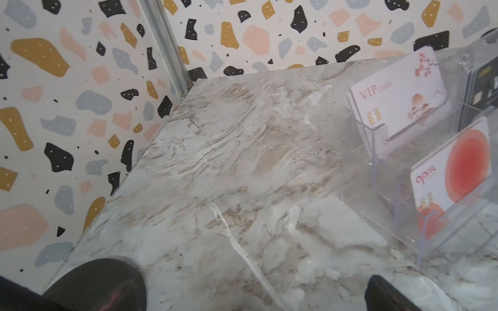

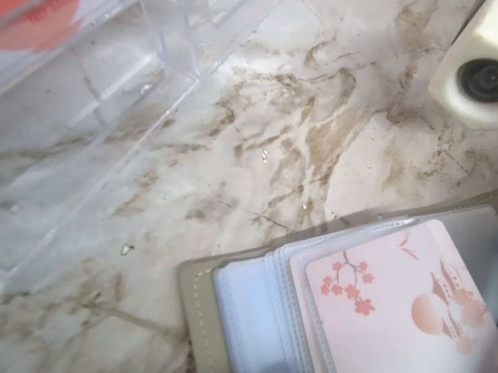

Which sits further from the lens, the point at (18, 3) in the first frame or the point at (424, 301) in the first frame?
The point at (18, 3) in the first frame

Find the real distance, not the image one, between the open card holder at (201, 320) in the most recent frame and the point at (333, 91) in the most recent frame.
121mm

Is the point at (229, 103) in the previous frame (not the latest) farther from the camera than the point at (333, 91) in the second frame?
Yes

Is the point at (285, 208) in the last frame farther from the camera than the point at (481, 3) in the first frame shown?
No

